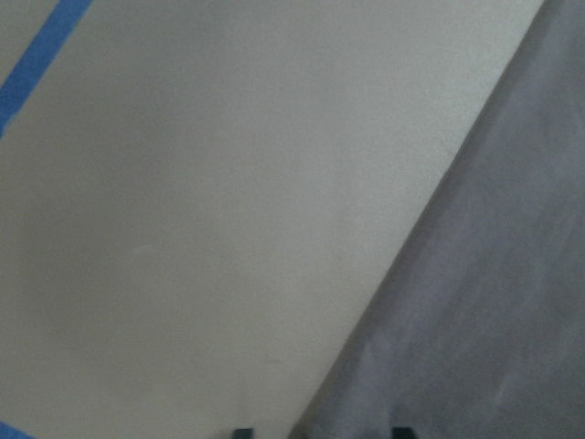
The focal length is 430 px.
How far does the spot at pixel x=575, y=43 lie from the point of view of this shot (millimeters)? About 189 millimetres.
How far away does the spot at pixel x=57, y=80 sit from the point where this was shot (millimeters)? The camera is 158 millimetres from the spot at pixel x=57, y=80.
Give the depth of the spot at pixel x=313, y=117 relative to the camera. Report lengths in millimeters. Estimated at 170 millimetres.
What distance separates the spot at pixel x=387, y=212 from the camera (millimeters)? Roughly 171 millimetres from the viewpoint.
Please identify which of the spot at pixel x=518, y=175 and the spot at pixel x=66, y=392 is nearest the camera. The spot at pixel x=66, y=392 is in front.
